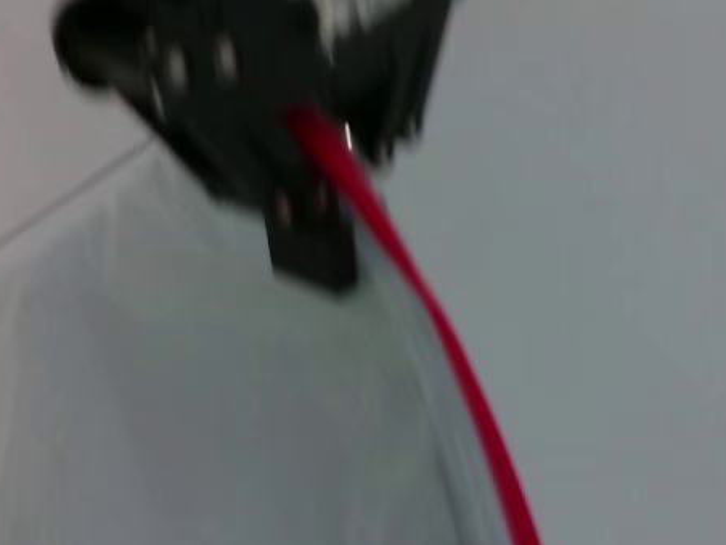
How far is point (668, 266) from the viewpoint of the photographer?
0.411 m

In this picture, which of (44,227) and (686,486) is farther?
(44,227)

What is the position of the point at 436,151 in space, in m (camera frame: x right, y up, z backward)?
(0.036, 0.059, -0.480)

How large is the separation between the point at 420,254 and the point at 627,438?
129mm

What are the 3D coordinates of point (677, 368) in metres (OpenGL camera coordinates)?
(0.125, -0.039, -0.391)

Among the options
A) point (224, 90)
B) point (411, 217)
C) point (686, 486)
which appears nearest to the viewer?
point (224, 90)

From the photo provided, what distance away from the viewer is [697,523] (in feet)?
1.202

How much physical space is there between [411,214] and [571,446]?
0.138 metres

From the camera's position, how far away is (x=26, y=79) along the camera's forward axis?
0.612 meters

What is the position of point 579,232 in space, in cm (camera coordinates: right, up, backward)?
(9.6, 1.8, -43.4)

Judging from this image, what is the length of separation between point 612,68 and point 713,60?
44 mm

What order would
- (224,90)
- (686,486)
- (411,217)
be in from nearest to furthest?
(224,90) → (686,486) → (411,217)

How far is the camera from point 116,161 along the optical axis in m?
0.554

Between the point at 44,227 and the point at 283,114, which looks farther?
the point at 44,227

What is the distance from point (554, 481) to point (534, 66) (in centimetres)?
20.5

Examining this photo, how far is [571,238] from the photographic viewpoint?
43.4 cm

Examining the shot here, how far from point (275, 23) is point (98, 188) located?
0.434 meters

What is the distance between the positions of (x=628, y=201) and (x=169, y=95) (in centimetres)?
33.8

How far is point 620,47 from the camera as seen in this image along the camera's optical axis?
18.40 inches

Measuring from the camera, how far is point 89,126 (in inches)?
22.68

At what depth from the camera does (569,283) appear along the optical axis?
0.425 m

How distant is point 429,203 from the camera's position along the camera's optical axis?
469mm

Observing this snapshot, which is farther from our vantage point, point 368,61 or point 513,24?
point 513,24
